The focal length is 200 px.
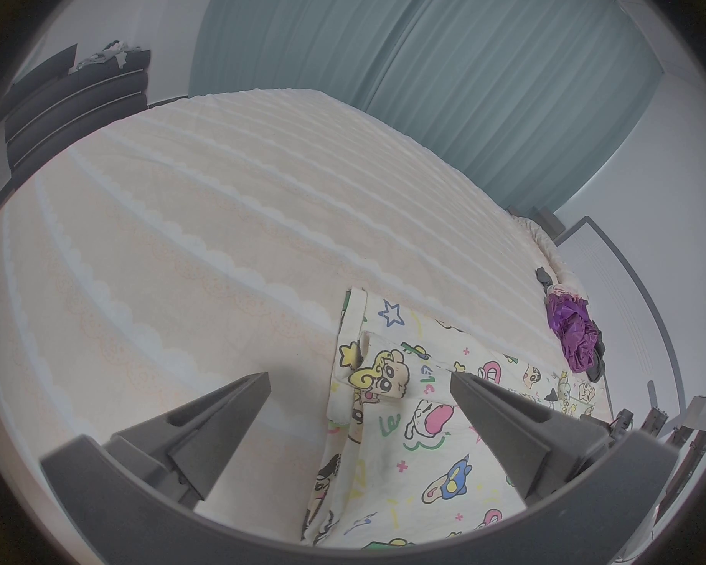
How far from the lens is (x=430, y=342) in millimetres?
180

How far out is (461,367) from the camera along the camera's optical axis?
0.578 ft

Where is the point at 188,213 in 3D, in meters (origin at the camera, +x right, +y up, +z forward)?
(-0.152, 0.062, 0.146)

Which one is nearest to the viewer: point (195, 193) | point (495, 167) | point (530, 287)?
point (195, 193)

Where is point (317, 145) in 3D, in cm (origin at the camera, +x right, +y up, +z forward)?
(-7.0, 26.4, 33.6)

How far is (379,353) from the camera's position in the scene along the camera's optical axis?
134 mm

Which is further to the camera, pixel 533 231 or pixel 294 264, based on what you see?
pixel 533 231

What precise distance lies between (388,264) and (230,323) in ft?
0.53

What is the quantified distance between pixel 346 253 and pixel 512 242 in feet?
2.44

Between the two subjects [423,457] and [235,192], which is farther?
[235,192]

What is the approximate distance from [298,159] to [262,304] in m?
0.25

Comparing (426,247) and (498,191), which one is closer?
(426,247)

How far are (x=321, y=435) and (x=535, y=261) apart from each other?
39.64 inches

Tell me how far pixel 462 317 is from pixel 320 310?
0.18 meters

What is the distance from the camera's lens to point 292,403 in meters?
0.11

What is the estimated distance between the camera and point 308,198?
0.747ft

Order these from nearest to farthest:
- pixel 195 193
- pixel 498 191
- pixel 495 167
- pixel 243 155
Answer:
pixel 195 193, pixel 243 155, pixel 495 167, pixel 498 191

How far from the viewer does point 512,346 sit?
245 millimetres

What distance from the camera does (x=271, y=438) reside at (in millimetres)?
93

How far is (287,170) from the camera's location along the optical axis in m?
0.24

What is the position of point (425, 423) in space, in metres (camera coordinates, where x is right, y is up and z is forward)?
(0.053, -0.106, 0.125)

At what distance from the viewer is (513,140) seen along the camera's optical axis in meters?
0.91

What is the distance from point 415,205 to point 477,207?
0.45 m
